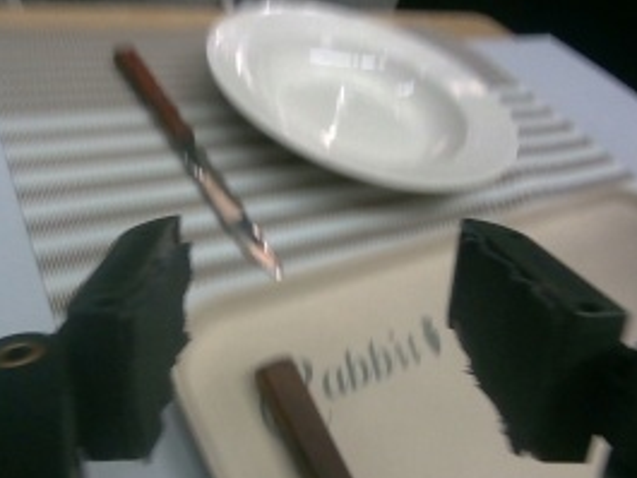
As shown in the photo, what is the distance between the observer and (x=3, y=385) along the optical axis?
0.059 meters

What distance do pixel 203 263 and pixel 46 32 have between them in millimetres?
229

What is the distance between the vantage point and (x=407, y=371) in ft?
0.771

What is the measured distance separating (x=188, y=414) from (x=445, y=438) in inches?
4.18

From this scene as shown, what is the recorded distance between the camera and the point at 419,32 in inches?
22.38

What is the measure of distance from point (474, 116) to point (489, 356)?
314 millimetres

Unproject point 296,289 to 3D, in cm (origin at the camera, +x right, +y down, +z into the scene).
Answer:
(-1.0, 2.3, 24.2)

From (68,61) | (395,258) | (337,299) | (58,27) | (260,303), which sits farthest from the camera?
(58,27)

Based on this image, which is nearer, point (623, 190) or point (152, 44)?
point (152, 44)

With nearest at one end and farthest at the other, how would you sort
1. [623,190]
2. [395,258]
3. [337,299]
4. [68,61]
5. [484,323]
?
[484,323] < [337,299] < [395,258] < [68,61] < [623,190]

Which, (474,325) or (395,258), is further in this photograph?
(395,258)

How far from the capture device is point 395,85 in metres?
0.408

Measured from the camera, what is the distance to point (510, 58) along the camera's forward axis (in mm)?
567

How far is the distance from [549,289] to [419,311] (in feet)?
0.612

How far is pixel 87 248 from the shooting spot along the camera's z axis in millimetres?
229

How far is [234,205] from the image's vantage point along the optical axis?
0.276 m

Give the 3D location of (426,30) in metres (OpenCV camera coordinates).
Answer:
(0.116, -0.227, 0.577)

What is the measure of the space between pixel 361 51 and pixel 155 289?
37.0 cm

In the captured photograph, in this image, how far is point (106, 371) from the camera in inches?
2.75

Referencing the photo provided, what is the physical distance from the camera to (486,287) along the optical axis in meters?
0.093

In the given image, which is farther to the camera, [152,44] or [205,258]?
[152,44]

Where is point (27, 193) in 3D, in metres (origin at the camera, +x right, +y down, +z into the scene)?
(-0.141, -0.022, 0.241)

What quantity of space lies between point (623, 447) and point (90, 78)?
0.337 metres
